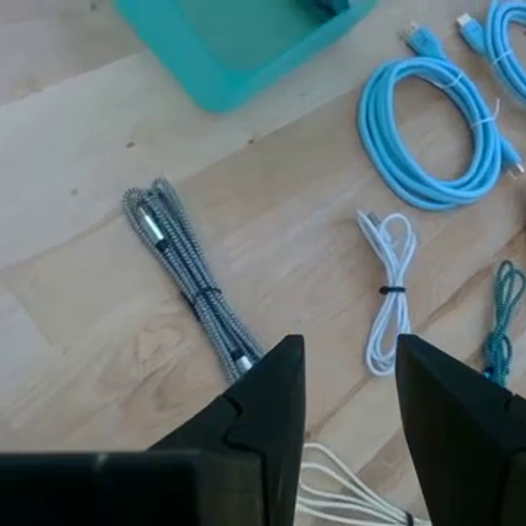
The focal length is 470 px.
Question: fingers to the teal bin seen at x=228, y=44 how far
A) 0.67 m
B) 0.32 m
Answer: B

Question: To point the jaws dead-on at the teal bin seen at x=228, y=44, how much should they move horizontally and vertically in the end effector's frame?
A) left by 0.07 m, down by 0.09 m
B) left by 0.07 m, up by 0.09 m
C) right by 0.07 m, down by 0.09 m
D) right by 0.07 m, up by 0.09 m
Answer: B

